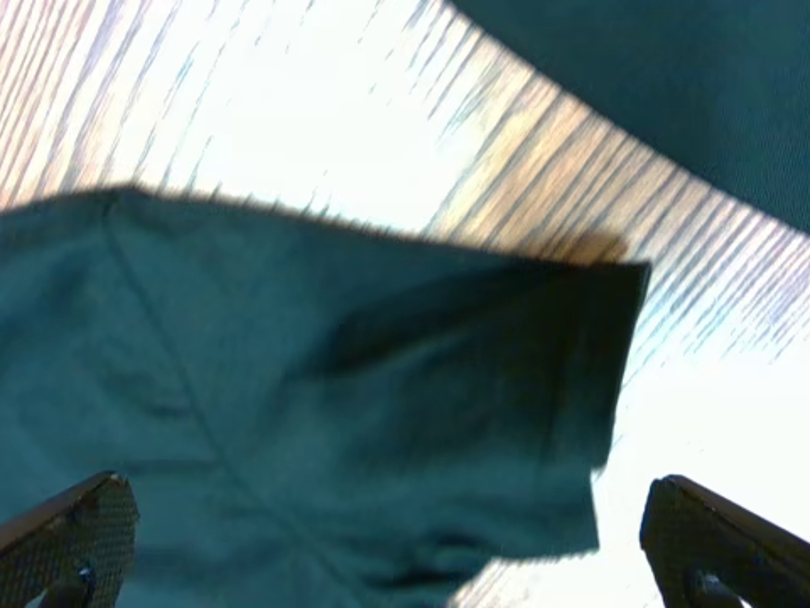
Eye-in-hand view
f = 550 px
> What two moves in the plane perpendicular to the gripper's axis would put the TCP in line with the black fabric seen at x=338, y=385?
left: 19 millimetres, down: 43 millimetres
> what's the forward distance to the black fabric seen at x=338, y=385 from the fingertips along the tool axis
101 millimetres
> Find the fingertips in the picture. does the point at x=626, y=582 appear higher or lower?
lower
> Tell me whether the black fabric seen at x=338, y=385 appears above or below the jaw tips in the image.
above
